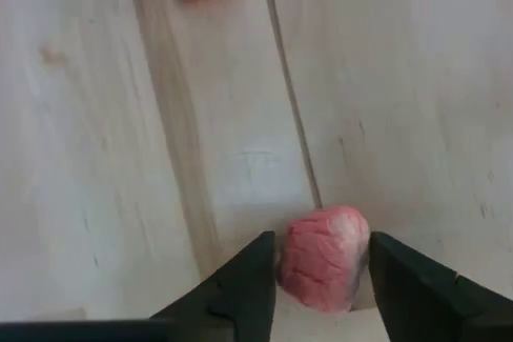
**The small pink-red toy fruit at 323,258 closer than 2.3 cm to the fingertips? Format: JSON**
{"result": true}

